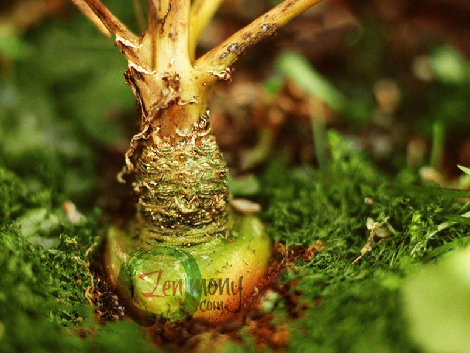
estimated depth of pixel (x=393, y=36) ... 30.4 cm
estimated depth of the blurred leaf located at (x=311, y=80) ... 27.3 cm
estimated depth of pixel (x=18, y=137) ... 24.4 cm
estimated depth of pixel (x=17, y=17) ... 28.4 cm
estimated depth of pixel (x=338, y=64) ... 29.8 cm
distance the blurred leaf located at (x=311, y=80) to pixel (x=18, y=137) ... 11.3 cm
